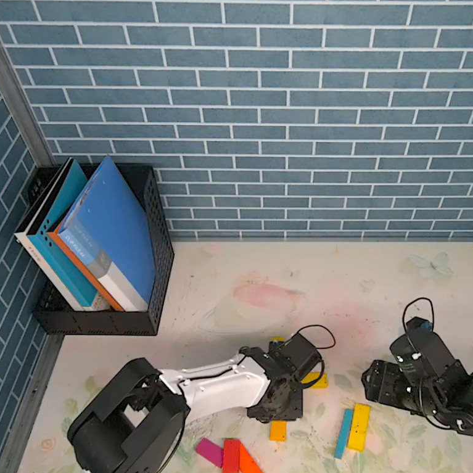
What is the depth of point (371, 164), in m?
1.092
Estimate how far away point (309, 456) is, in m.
0.872
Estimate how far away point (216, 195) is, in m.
1.168
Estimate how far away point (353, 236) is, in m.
1.275
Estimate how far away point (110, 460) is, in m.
0.472
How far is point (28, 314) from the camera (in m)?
0.999
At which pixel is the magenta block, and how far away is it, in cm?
(205, 449), 87.2 cm
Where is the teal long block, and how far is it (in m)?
(346, 425), 0.877 m
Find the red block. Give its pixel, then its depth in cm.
(232, 459), 84.3 cm
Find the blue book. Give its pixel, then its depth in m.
(110, 223), 0.981 m
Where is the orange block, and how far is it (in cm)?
(250, 470), 85.1 cm
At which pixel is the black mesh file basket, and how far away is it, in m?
(53, 310), 1.053 m
